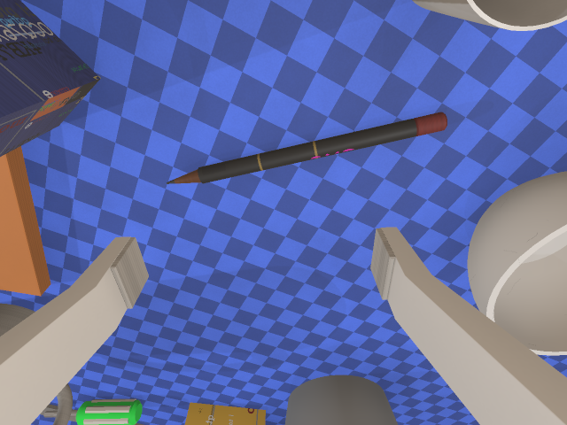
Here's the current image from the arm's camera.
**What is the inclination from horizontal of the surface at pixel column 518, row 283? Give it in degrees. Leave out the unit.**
58

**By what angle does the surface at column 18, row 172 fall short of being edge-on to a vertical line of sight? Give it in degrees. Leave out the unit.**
0

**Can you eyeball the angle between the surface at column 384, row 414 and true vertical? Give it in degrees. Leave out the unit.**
8

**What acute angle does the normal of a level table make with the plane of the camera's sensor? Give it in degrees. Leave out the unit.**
57

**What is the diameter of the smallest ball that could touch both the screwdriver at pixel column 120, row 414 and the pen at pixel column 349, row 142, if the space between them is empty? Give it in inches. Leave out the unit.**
9.9

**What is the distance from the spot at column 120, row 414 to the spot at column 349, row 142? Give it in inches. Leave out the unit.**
12.8

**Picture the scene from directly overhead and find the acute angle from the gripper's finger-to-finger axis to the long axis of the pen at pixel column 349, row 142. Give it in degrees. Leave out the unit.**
12

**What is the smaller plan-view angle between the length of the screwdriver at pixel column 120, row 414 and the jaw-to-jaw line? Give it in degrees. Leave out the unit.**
0

